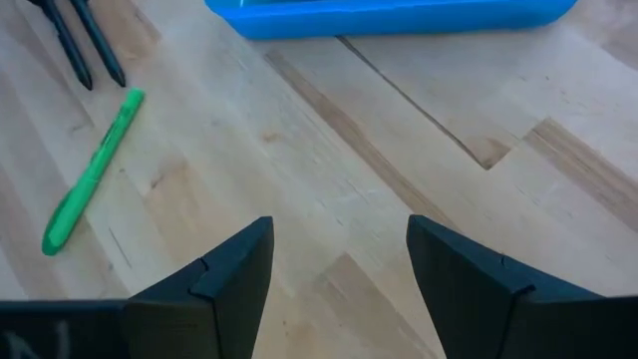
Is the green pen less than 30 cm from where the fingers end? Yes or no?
Yes.
